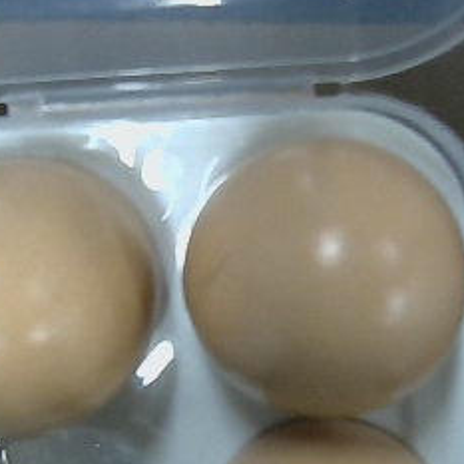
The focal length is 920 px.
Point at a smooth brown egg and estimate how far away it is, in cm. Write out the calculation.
Location: (12, 297)
Endpoints: (12, 160), (12, 435)
Apparent span = 435 - 160 = 275 px
Actual span ~ 4.0 cm
Distance = focal length * actual span / apparent span = 920 * 4.0 / 275 = 13.4 cm
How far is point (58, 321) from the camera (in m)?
0.125
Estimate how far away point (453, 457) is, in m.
0.155
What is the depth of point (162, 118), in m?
0.146
